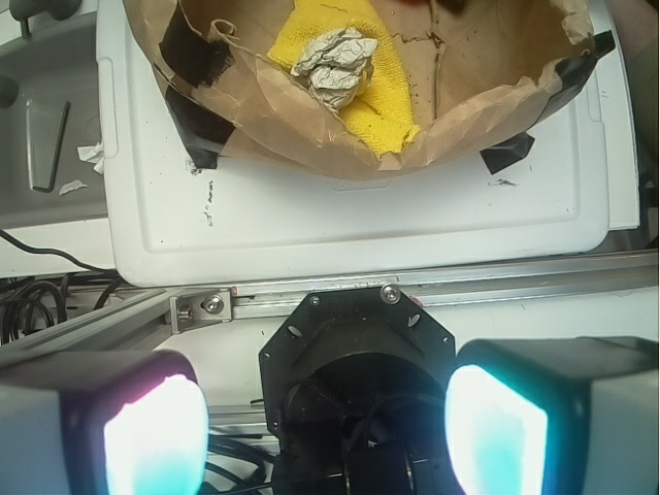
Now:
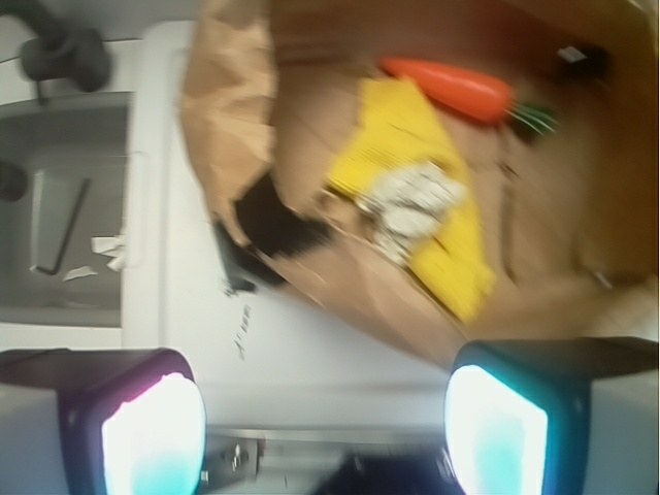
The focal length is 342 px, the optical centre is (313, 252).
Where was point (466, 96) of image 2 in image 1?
out of view
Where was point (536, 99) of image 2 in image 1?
out of view
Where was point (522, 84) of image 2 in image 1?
out of view
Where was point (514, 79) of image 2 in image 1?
out of view
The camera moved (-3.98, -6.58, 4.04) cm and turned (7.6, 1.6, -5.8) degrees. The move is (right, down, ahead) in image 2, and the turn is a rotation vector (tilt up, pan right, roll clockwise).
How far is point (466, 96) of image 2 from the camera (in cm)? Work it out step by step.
In image 1: out of view, so can't triangulate
Depth ~ 23.9 cm
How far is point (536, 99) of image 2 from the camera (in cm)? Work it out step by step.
In image 1: out of view, so can't triangulate
Depth ~ 25.6 cm
